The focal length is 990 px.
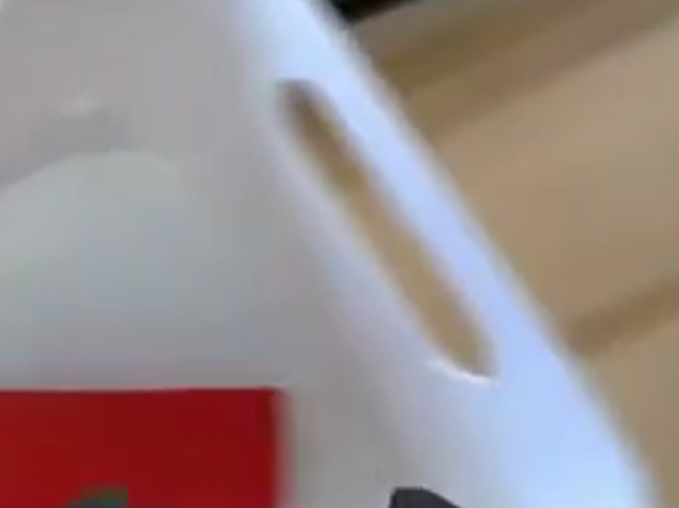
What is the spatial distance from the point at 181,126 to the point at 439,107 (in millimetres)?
65

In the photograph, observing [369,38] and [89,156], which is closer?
[89,156]

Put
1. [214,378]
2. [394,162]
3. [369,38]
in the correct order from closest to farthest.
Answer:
[394,162] < [214,378] < [369,38]

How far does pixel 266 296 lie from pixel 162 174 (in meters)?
0.036

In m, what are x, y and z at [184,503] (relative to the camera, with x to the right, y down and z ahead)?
(-0.030, 0.049, 0.187)

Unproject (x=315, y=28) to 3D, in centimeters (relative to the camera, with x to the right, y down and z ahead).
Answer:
(-0.4, -3.3, 15.1)

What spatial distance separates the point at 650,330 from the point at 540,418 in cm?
9.5

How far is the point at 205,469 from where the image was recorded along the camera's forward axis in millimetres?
188

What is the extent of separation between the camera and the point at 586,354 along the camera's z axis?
23.0cm

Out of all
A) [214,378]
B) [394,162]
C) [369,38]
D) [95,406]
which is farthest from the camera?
[369,38]

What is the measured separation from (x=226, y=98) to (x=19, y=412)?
7.3cm

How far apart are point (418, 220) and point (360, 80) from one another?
2.2 centimetres

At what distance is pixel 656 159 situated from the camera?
0.822 ft

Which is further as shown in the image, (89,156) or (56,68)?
(89,156)

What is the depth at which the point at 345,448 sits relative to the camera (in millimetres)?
209

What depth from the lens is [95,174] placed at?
0.219 meters

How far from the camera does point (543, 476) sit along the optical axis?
0.510 ft

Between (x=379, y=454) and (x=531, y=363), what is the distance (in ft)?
0.239

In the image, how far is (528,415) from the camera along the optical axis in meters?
0.152

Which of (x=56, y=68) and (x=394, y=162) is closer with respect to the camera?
(x=394, y=162)

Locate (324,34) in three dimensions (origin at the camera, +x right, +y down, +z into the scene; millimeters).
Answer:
(-3, -32, 150)

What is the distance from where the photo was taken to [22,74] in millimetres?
181

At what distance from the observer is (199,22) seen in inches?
7.08
